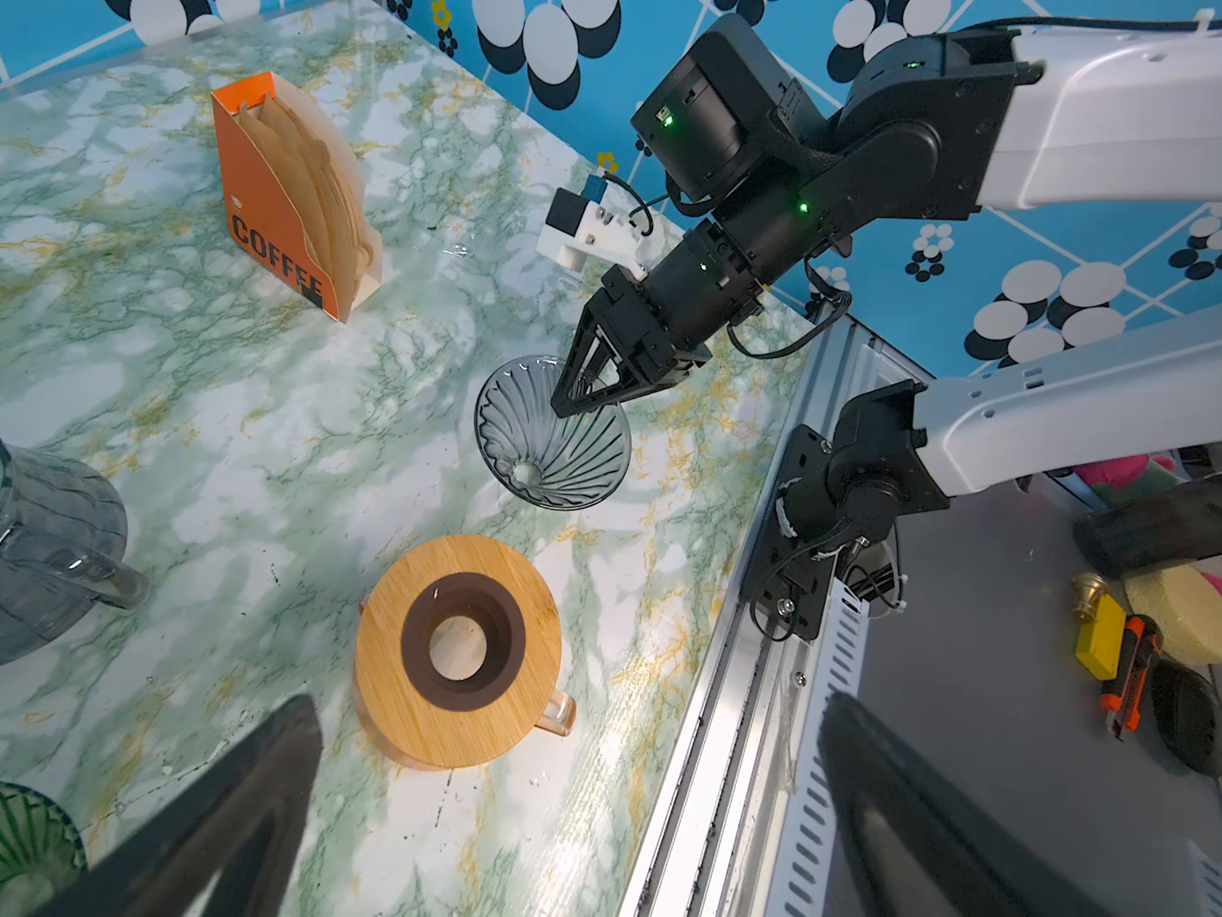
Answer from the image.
Query: The orange box — how wide is it in reality?
Result: 0.111 m
